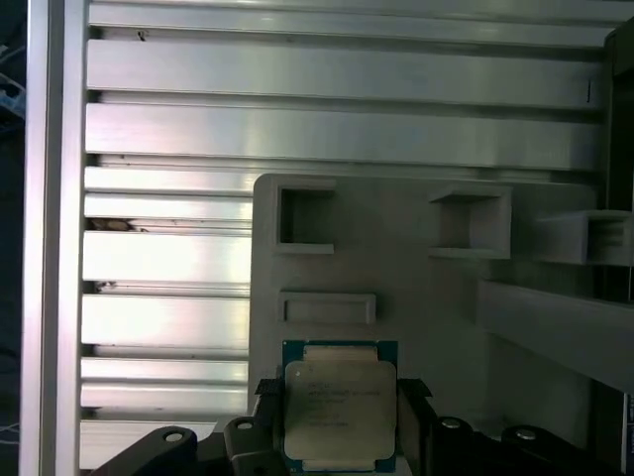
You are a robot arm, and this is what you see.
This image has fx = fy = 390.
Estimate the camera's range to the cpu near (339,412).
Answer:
14.2cm
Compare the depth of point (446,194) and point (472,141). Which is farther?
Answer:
Point (472,141)
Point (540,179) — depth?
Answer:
25.4cm
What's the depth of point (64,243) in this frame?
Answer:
24.3cm
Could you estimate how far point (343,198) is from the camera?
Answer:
24.1cm
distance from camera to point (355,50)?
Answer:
24.8cm
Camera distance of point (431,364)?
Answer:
24.4cm
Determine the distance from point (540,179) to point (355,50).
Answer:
14.7cm
